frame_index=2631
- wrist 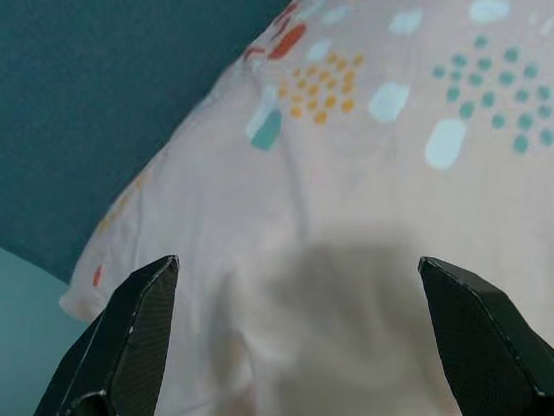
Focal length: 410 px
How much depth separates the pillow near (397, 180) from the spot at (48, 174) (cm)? It's 18.3 centimetres farther away.
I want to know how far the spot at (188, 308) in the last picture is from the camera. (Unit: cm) It's about 19.3 centimetres away.
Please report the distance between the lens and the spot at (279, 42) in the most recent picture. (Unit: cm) Depth: 24.9 centimetres.
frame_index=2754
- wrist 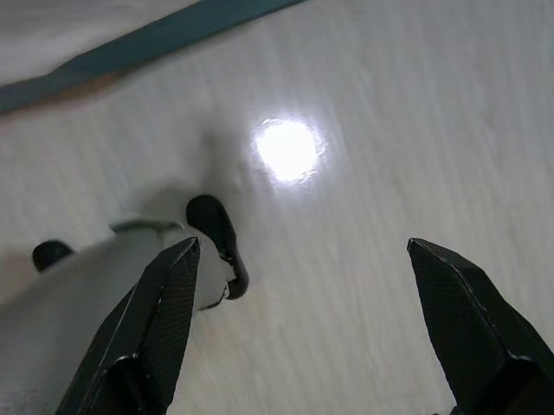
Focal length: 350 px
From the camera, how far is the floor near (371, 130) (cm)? 58.8 centimetres or so.
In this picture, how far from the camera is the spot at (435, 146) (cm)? Its depth is about 59.8 centimetres.
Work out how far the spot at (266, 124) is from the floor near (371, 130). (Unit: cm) Straight line: 17.7 centimetres.
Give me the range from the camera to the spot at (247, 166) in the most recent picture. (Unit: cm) It's about 58.4 centimetres away.
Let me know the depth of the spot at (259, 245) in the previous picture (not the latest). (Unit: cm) Depth: 18.2 centimetres.
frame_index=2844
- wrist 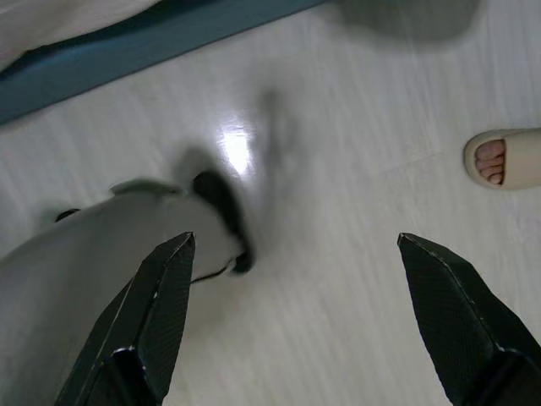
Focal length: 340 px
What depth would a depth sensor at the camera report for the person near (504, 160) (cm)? That's 57.3 centimetres.
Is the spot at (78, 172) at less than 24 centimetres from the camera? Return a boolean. false
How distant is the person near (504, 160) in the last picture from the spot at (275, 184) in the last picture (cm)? That's roughly 38.4 centimetres.
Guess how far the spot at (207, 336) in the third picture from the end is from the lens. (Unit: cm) Estimated at 18.4 centimetres.
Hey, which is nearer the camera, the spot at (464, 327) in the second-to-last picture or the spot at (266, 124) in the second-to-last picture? Should be the spot at (464, 327) in the second-to-last picture.
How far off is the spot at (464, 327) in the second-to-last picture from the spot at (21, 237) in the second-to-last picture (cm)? Around 66.6 centimetres, point to point.
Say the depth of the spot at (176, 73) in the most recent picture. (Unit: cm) It's about 55.5 centimetres away.
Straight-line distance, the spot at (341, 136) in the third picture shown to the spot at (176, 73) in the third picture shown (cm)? About 29.3 centimetres apart.
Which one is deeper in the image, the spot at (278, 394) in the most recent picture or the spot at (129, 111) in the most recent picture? The spot at (278, 394) in the most recent picture.
